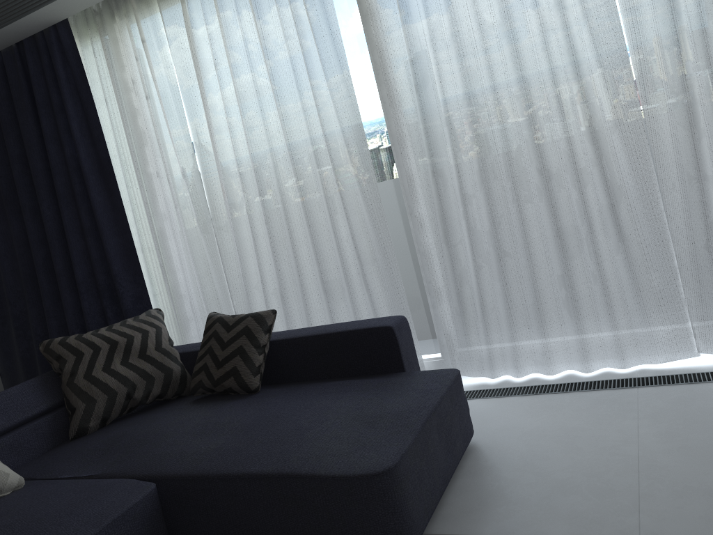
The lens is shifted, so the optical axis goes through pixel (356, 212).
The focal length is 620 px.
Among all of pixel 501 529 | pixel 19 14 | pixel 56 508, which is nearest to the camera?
pixel 501 529

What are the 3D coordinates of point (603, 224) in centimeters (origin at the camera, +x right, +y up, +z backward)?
(112, -5, -279)

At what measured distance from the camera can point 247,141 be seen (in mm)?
3485

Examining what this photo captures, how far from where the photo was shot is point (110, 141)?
3.97 metres

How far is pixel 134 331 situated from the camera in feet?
9.78

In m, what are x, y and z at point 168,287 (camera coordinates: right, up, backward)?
(-1.18, -0.47, -3.87)

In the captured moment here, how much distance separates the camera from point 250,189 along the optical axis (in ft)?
11.8

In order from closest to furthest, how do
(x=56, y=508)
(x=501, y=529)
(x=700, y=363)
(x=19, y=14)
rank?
(x=501, y=529)
(x=56, y=508)
(x=700, y=363)
(x=19, y=14)

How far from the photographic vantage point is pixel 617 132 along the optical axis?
269 cm

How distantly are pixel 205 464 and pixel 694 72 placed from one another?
8.03 feet

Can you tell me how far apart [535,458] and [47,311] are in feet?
11.3

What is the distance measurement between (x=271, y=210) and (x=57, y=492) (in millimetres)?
1788

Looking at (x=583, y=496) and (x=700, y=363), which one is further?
(x=700, y=363)

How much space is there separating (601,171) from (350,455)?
165 cm

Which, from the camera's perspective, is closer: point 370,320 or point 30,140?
point 370,320

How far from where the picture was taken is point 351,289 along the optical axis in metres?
3.37

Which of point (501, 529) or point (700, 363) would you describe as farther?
point (700, 363)

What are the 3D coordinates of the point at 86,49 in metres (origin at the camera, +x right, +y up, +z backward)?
(-1.73, 1.04, -3.94)

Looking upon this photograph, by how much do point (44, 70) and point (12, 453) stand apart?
8.17 ft

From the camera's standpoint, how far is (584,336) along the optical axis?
2.83 meters

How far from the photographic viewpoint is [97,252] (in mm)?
4047

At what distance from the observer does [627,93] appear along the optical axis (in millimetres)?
2655

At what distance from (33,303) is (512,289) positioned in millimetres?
3331
